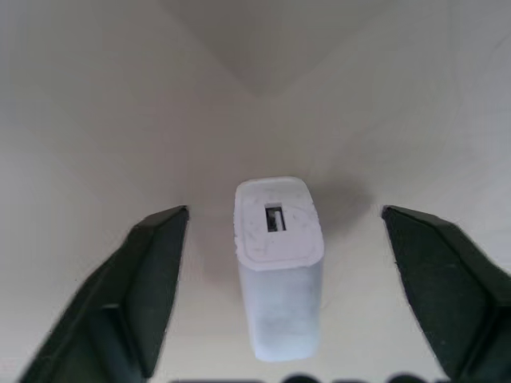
> Measure the width of the white charger @ (x=278, y=262) from the image. (Unit: mm)
21
> Tell me how long the white charger @ (x=278, y=262) is, end to end. (Unit: mm)
60
> depth of the white charger @ (x=278, y=262)
(Unit: mm)
81
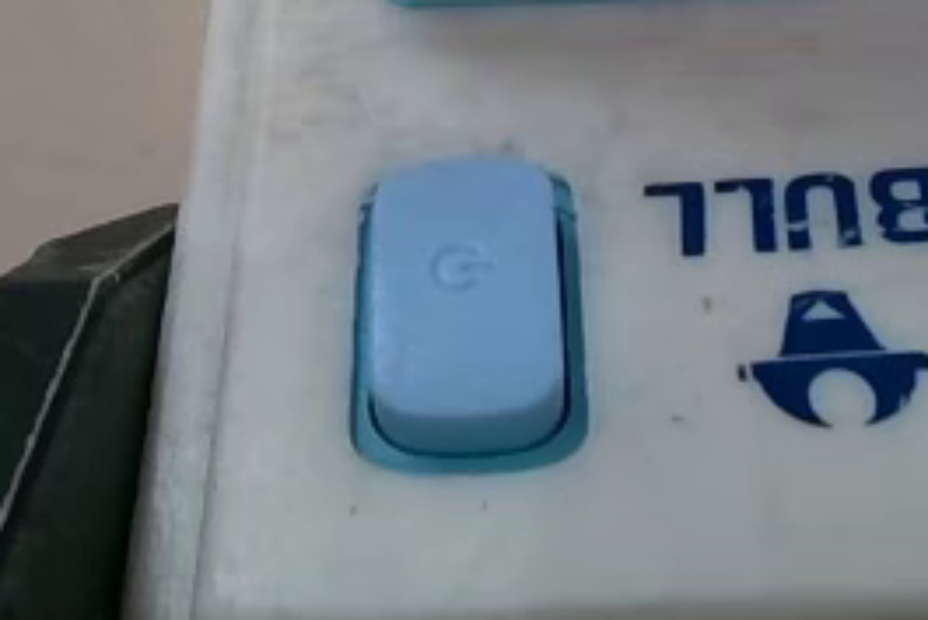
> Measure the width of the pale blue switch button @ (x=460, y=310) from the image. (Unit: mm)
12
> Tell me how long the pale blue switch button @ (x=460, y=310) is, end to end. (Unit: mm)
18
> depth of the pale blue switch button @ (x=460, y=310)
(Unit: mm)
75
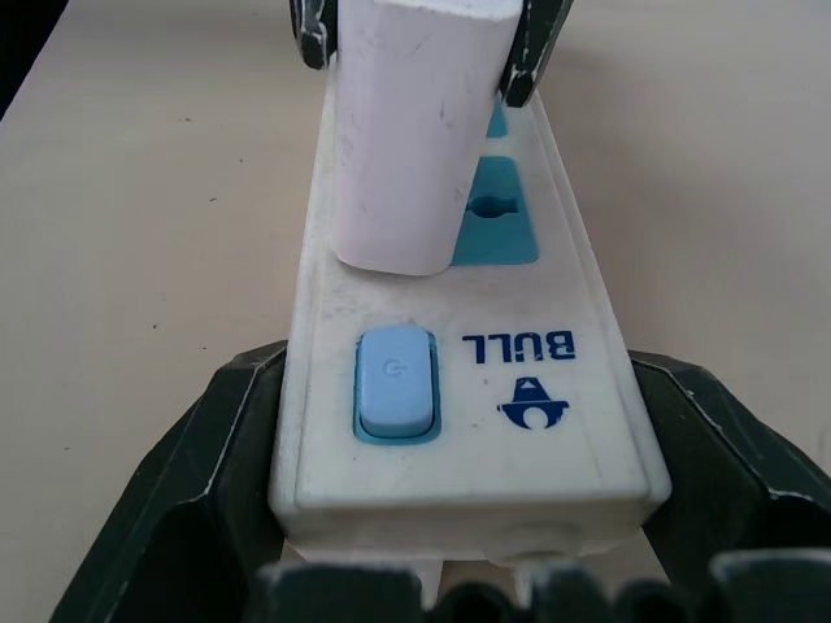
> Measure the width of the blue switch @ (x=394, y=380) from the image. (Unit: mm)
12
> Tell me how long the blue switch @ (x=394, y=380) is, end to end. (Unit: mm)
19
> depth of the blue switch @ (x=394, y=380)
(Unit: mm)
77
